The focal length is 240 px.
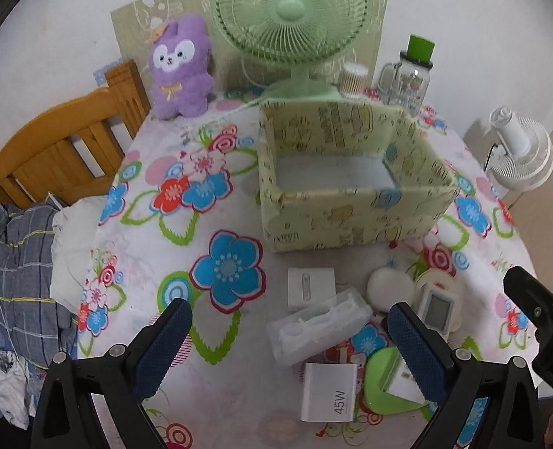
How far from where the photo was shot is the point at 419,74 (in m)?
0.334

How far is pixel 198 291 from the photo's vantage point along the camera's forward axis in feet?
0.786

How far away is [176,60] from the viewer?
339mm

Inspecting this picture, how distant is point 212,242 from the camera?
0.272 m

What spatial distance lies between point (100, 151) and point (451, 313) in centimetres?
83.0

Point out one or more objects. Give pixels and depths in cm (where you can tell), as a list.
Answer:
- patterned box [347, 178]: 30.9 cm
- clear plastic case [320, 329]
- white square adapter [310, 287]: 21.5 cm

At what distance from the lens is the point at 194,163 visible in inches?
13.78

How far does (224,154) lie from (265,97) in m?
0.172

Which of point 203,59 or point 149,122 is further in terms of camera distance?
point 149,122

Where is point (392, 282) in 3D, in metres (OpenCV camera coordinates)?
(0.120, 0.060, 0.220)

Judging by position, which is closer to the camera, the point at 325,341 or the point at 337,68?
the point at 325,341

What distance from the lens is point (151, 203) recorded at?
310 millimetres

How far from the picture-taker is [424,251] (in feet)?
0.835

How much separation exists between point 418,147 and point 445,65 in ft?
1.599

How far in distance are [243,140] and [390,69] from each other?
34.7 cm

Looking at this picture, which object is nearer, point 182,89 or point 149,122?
point 182,89

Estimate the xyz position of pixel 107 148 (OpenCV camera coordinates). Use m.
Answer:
(-0.484, -0.218, 0.526)

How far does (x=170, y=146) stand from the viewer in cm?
37.9
